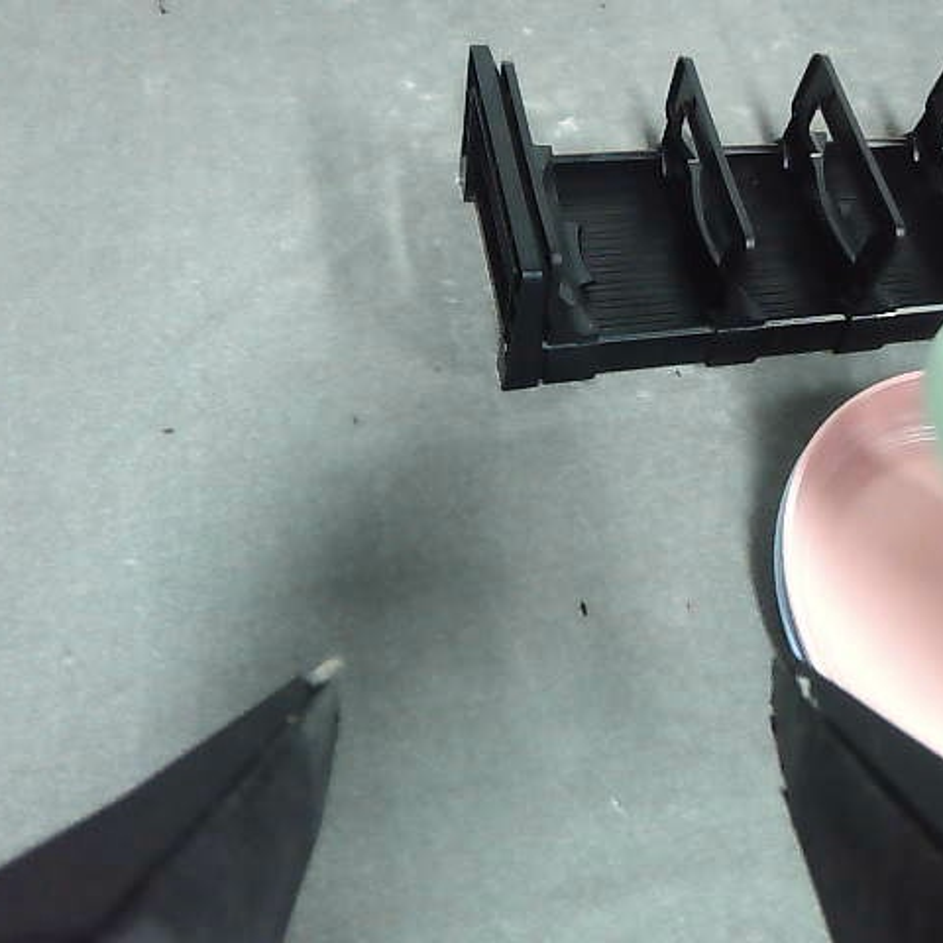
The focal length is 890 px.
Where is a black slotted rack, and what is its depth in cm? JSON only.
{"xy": [798, 236], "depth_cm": 42.1}
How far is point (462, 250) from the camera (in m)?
0.42
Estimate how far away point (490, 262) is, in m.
0.41
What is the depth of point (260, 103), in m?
0.44
